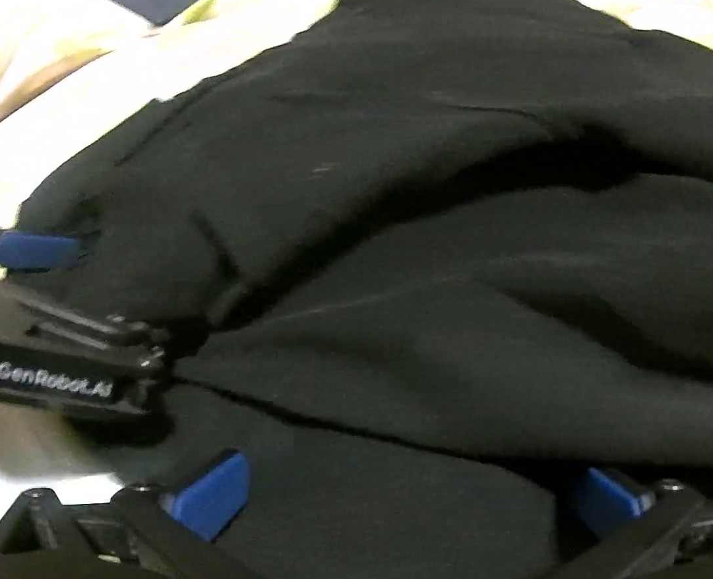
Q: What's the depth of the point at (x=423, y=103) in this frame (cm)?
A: Around 19.2 cm
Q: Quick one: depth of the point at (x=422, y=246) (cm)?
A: Around 16.3 cm
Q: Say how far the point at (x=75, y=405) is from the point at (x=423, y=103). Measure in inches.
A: Around 6.6 in
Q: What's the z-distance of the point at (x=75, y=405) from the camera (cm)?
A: Around 12.3 cm
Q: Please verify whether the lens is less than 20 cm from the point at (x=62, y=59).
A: No
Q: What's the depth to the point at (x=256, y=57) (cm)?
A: Around 26.8 cm
